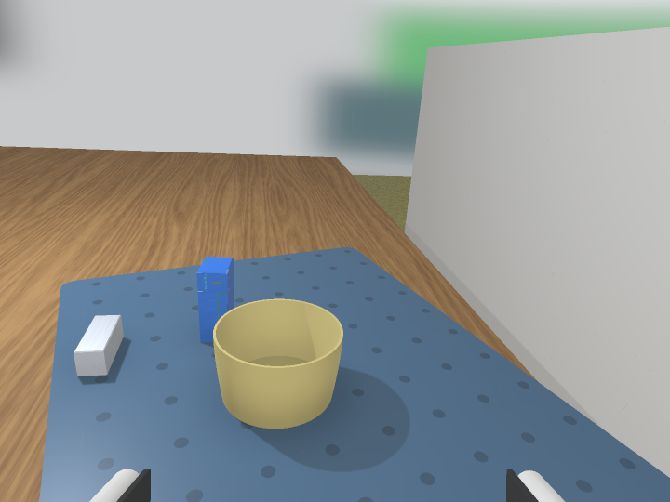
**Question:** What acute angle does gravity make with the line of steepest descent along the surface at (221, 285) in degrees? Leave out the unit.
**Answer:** 0

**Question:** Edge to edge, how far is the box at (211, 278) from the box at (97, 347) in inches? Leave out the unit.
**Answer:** 3.0

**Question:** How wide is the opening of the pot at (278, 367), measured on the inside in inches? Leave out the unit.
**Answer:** 4.0

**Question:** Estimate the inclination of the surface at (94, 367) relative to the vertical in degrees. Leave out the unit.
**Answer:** 0

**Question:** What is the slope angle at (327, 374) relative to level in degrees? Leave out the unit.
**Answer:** 86

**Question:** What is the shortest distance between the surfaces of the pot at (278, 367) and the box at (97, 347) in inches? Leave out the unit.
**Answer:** 3.9

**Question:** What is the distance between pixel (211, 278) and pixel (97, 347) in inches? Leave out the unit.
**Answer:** 4.4

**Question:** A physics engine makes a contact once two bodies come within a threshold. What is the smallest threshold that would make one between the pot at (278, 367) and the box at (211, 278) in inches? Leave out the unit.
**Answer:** 1.3

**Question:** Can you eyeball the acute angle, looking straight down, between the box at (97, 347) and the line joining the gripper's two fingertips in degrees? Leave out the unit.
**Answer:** 80

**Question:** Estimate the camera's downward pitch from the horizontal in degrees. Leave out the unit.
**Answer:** 22

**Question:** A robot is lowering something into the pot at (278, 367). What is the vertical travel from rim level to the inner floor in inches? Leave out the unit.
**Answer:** 2.3

